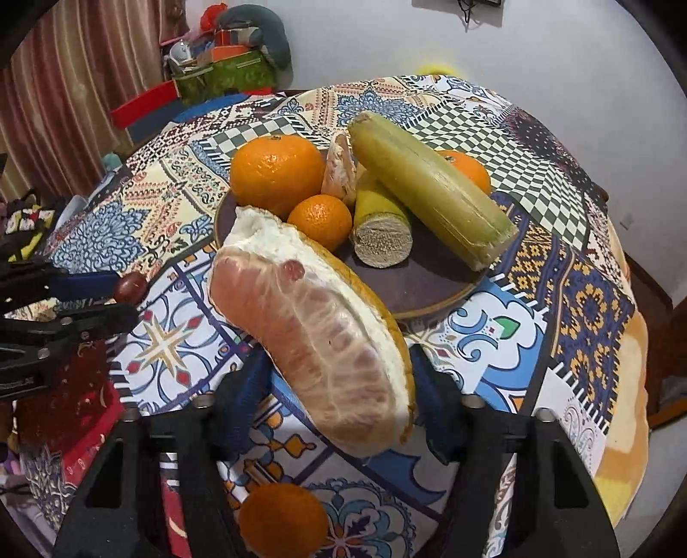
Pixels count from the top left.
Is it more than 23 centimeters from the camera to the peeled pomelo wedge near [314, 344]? No.
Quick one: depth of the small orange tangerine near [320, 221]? The range from the camera to the small orange tangerine near [320, 221] is 13.5 centimeters.
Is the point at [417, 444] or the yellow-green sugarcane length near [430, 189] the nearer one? Between the yellow-green sugarcane length near [430, 189] and the point at [417, 444], the nearer to the camera turns out to be the point at [417, 444].
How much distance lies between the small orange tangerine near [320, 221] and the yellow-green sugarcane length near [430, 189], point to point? Straight-line distance, the small orange tangerine near [320, 221] to the yellow-green sugarcane length near [430, 189]: 5.8 centimeters.
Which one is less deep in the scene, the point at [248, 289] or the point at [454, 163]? Checking the point at [248, 289] against the point at [454, 163], the one with less depth is the point at [248, 289].
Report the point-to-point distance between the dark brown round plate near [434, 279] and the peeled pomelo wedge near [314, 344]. From the dark brown round plate near [434, 279] to the peeled pomelo wedge near [314, 344] it is 7.8 centimeters.
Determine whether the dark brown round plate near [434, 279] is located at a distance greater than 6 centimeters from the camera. Yes.
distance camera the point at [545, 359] The camera sees the point at [545, 359] at a depth of 11.1 centimeters.
